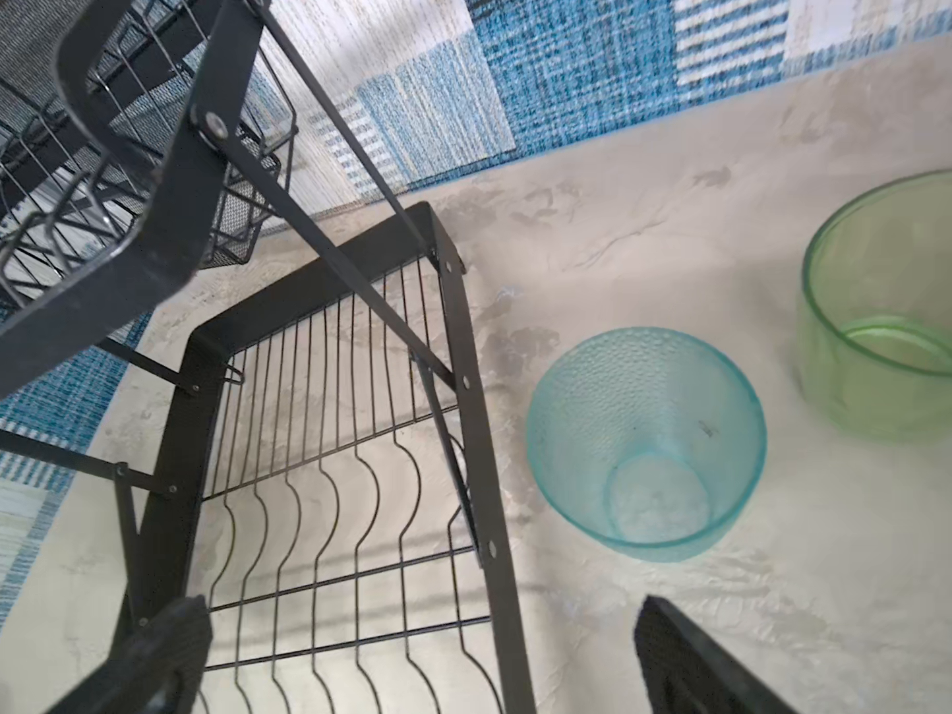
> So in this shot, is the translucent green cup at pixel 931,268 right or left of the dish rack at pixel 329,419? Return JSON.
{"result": "right"}
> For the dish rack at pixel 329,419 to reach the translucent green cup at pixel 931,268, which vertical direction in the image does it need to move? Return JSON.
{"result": "up"}
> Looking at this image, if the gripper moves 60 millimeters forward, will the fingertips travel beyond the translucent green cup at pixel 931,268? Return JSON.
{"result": false}
